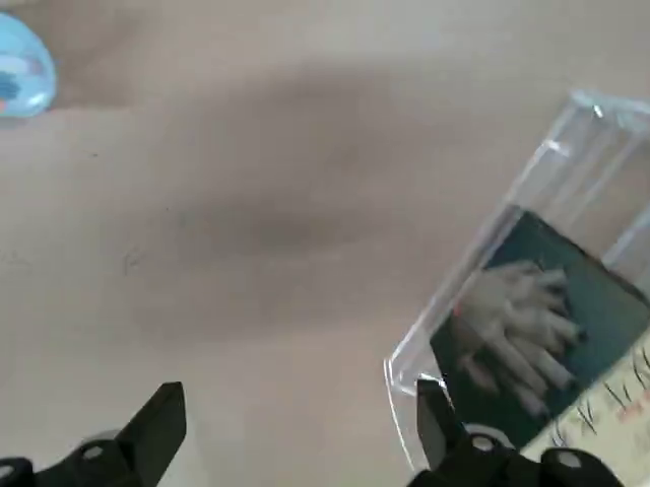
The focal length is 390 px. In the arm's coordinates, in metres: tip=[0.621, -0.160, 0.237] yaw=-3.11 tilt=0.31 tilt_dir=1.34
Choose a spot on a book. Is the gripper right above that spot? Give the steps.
Book: pixel (533, 330)
Spot straight below the gripper: (337, 205)
Gap right in the image ~ 0.150 m
Gap up in the image ~ -0.061 m
Image right, in the arm's axes = (cos(yaw), sin(yaw)) = (cos(-3.11), sin(-3.11)) = (-1.000, -0.032)
Image up, in the arm's axes = (-sin(yaw), cos(yaw)) = (0.032, -1.000)
Move = gap right * image right + gap up * image up = 0.150 * (-1.000, -0.032) + (-0.061) * (0.032, -1.000) = (-0.152, 0.056) m
Target = tip + move = (0.621, -0.160) + (-0.152, 0.056) = (0.469, -0.104) m
Length of the move = sqrt((-0.152)**2 + 0.056**2) = 0.162 m
Lined up (within 0.02 m)? 0.162 >= 0.02, so no
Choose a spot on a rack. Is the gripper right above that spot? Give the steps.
Rack: pixel (574, 151)
Spot straight below the gripper: (337, 205)
Gap right in the image ~ 0.198 m
Gap up in the image ~ 0.052 m
Image right, in the arm's axes = (cos(yaw), sin(yaw)) = (cos(-3.11), sin(-3.11)) = (-1.000, -0.032)
Image up, in the arm's axes = (-sin(yaw), cos(yaw)) = (0.032, -1.000)
Move = gap right * image right + gap up * image up = 0.198 * (-1.000, -0.032) + 0.052 * (0.032, -1.000) = (-0.196, -0.058) m
Target = tip + move = (0.621, -0.160) + (-0.196, -0.058) = (0.425, -0.218) m
Length of the move = sqrt((-0.196)**2 + (-0.058)**2) = 0.204 m
Lined up (within 0.02 m)? 0.204 >= 0.02, so no
